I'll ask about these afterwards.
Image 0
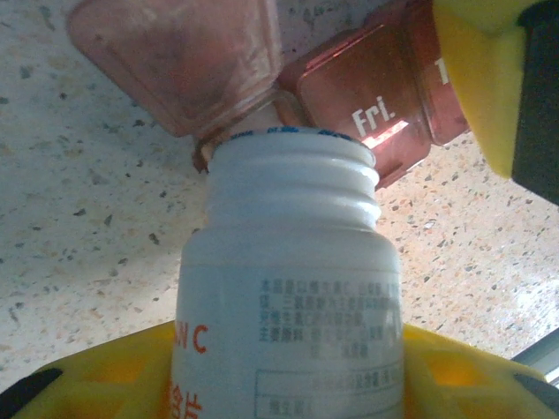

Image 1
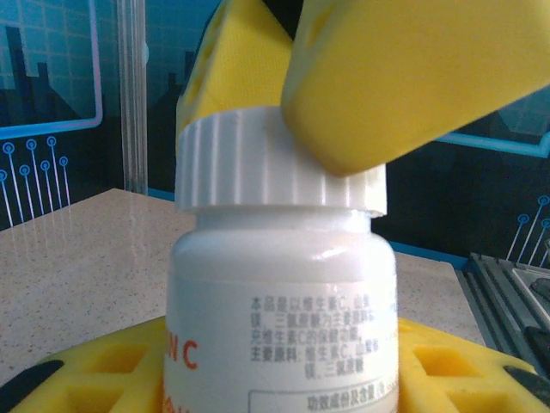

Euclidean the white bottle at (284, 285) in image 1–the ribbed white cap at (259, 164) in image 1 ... 1.8 cm.
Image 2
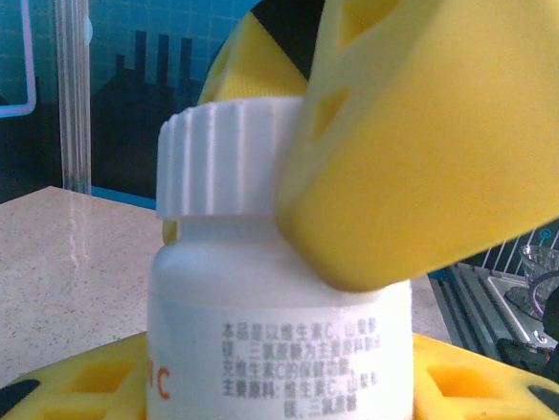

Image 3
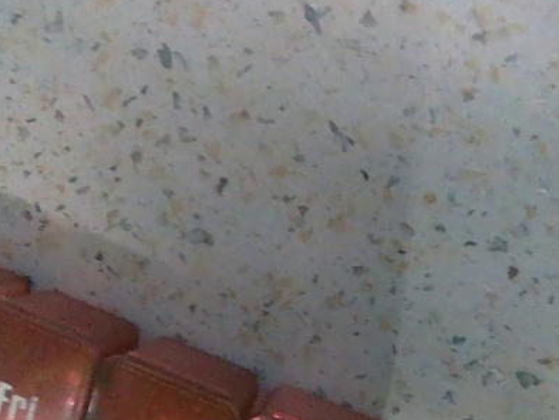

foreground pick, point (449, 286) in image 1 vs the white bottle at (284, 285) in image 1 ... The white bottle at (284, 285) in image 1.
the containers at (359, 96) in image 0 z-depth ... 8.4 cm.
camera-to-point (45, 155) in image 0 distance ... 8.9 cm.
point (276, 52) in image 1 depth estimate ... 10.1 cm.
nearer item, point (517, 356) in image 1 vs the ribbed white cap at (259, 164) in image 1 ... The ribbed white cap at (259, 164) in image 1.
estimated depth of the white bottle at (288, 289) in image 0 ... 5.5 cm.
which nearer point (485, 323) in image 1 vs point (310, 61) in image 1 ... Point (310, 61) in image 1.
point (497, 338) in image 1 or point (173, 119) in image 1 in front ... Point (497, 338) in image 1.
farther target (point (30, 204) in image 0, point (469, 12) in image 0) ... Point (30, 204) in image 0.
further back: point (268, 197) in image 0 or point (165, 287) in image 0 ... Point (165, 287) in image 0.
